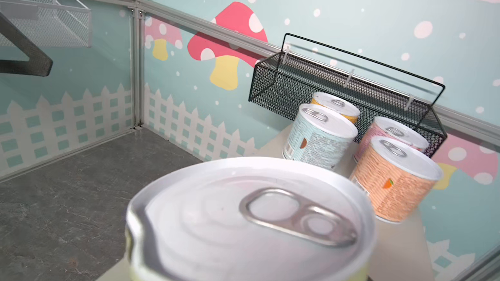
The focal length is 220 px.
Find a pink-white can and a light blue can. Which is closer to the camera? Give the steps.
Pink-white can: pixel (387, 128), depth ≈ 30.2 cm
Light blue can: pixel (320, 137), depth ≈ 23.9 cm
Compare the depths: 23.9 < 30.2
Closer: light blue can
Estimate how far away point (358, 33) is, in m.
0.512
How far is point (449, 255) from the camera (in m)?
0.584
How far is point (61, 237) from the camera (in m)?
0.471
